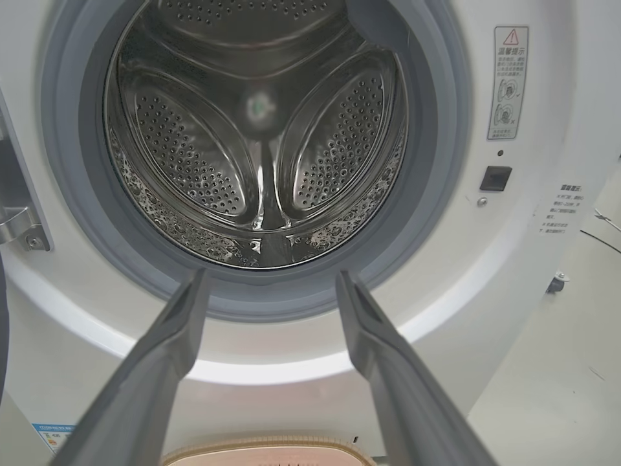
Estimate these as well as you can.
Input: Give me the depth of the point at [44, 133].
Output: 20.6 centimetres
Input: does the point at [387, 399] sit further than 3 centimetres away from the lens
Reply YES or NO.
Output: YES
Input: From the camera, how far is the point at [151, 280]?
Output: 28.5 centimetres
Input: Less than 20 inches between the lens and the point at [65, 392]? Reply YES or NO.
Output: YES
